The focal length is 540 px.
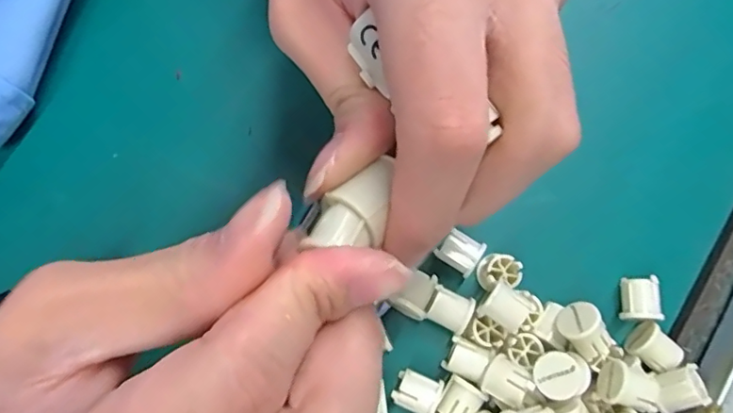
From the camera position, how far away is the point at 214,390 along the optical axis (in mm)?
96

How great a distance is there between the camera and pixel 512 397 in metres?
0.197

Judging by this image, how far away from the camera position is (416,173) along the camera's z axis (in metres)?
0.118

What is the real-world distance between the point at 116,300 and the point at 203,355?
0.094 ft

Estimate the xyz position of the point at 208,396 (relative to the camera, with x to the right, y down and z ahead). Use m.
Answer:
(-0.028, 0.033, 0.095)

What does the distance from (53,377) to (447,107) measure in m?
0.096

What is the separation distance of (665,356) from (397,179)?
15.7 cm

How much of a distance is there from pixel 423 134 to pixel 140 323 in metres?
0.071

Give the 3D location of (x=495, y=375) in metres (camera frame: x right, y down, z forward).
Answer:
(0.048, 0.063, 0.202)

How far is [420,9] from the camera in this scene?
10.6cm

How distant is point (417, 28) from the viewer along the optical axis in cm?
10.6

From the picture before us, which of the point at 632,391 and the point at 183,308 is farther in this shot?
the point at 632,391

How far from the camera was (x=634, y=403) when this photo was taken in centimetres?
19.7

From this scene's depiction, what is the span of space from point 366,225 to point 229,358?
45mm

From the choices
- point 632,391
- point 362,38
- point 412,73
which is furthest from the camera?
point 632,391

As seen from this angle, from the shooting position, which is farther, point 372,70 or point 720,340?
point 720,340

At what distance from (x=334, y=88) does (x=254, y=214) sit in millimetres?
50

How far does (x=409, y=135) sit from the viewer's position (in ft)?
0.369

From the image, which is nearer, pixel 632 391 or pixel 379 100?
pixel 379 100

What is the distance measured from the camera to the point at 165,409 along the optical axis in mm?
94

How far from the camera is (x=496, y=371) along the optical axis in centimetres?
20.2

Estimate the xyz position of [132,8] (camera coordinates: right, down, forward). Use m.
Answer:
(-0.106, -0.090, 0.245)

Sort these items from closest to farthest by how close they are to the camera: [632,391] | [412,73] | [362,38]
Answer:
1. [412,73]
2. [362,38]
3. [632,391]
